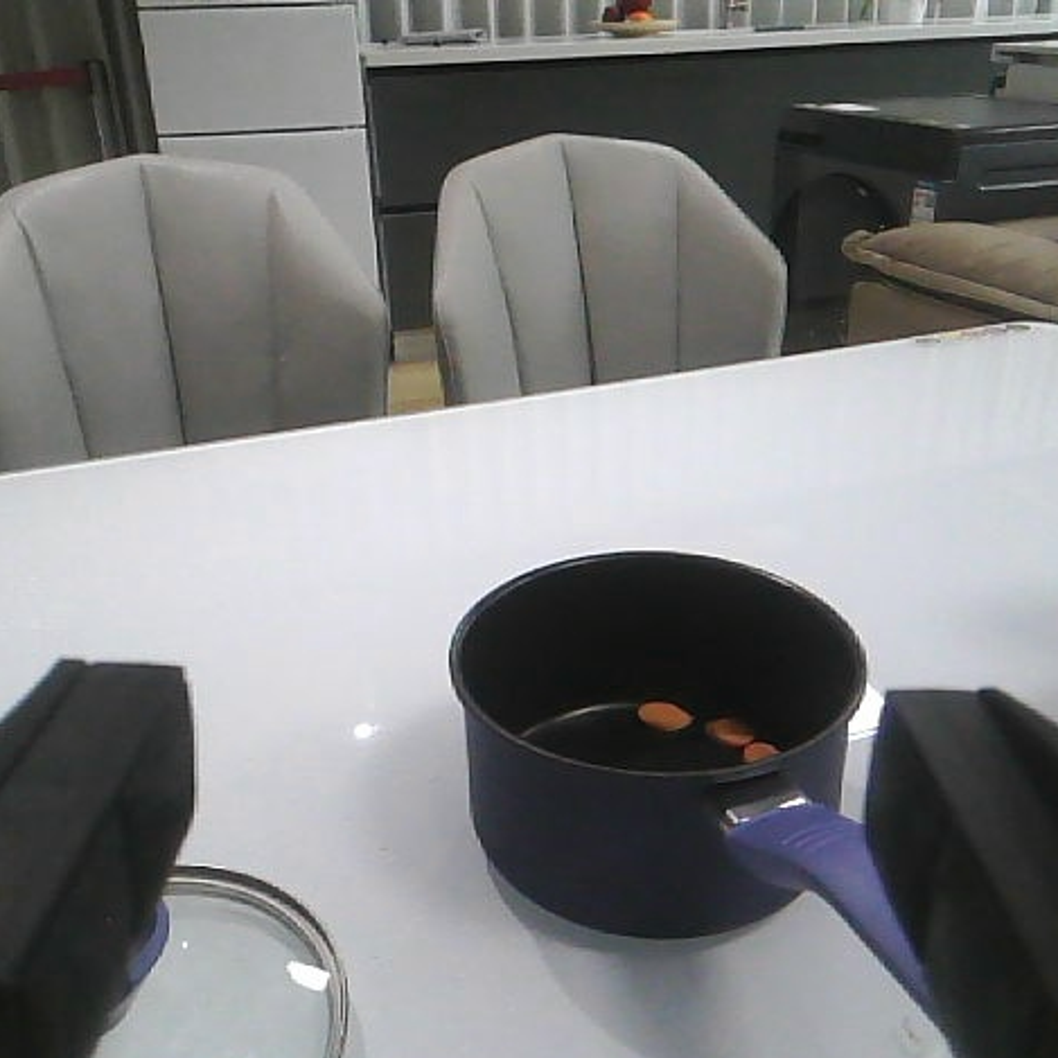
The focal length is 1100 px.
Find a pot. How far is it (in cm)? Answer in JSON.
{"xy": [635, 829], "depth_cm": 39.4}
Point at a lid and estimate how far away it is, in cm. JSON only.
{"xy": [244, 998], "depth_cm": 40.7}
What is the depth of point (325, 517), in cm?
77.8
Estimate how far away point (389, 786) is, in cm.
51.2
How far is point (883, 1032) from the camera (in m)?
0.385
